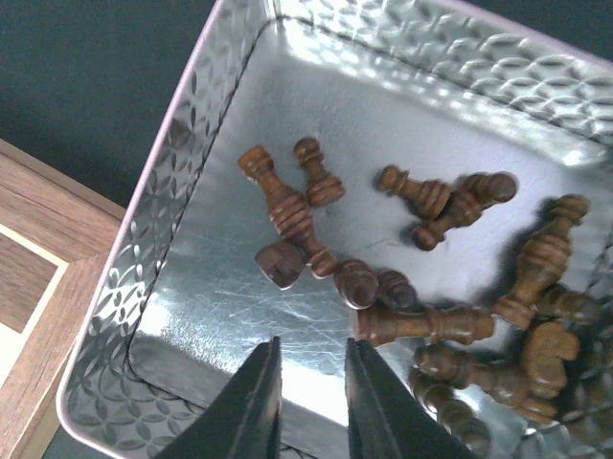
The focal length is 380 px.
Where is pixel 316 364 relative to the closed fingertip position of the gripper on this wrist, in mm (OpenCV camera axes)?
(3, 25, 65)

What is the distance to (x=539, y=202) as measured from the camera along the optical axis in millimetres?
157

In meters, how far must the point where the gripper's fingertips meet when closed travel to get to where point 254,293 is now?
0.070

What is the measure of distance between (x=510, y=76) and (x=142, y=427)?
18.4cm

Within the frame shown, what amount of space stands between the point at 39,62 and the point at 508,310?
0.738 feet

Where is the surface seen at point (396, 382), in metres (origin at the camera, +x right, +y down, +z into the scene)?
(0.017, 0.028, 0.068)

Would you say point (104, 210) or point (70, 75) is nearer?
point (104, 210)

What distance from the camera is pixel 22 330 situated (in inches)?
5.60

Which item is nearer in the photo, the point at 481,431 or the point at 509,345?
the point at 481,431

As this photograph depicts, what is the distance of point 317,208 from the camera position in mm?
160

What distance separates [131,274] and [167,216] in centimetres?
2.6

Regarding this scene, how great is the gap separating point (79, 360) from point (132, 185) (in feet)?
0.253

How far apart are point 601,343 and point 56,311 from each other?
0.206 metres

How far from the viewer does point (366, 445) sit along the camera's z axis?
72mm

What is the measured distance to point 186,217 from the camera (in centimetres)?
16.2

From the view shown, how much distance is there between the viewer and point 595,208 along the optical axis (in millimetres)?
156

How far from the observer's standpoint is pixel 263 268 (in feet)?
0.451

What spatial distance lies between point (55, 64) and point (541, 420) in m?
0.252

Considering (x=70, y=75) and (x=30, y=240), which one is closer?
(x=30, y=240)

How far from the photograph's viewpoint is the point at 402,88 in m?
0.159

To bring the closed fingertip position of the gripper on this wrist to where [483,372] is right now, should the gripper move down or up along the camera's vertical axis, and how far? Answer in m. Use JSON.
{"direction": "down", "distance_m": 0.022}

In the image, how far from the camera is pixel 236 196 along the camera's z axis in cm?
16.1

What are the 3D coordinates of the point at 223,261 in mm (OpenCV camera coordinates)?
(-34, 13, 162)

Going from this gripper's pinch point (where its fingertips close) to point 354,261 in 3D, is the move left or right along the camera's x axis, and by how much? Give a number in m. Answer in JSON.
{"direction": "right", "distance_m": 0.018}

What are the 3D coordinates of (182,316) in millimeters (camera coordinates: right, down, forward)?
(-52, 37, 161)
